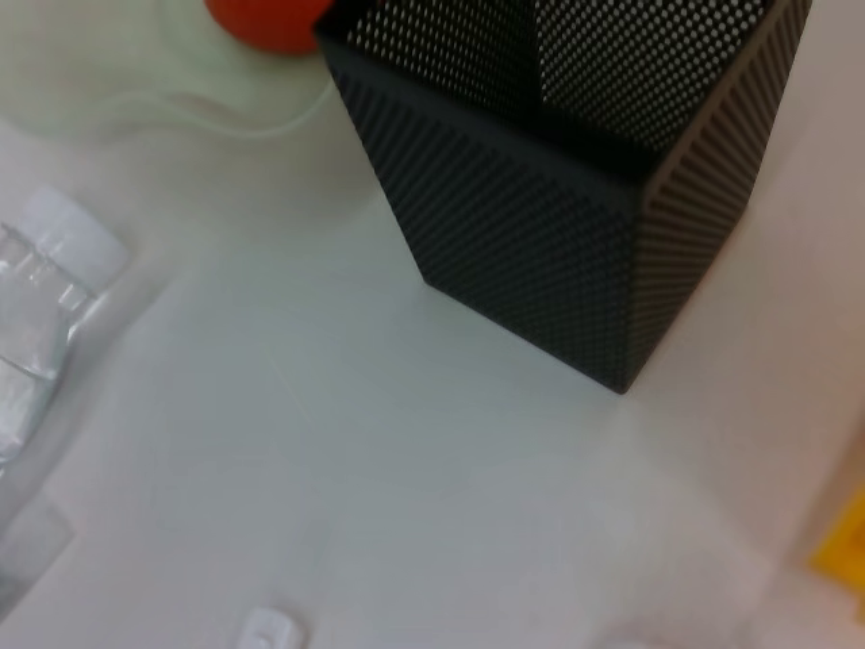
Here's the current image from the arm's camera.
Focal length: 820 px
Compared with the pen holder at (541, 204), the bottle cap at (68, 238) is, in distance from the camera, farther.
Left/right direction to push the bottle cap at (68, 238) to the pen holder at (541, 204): right.
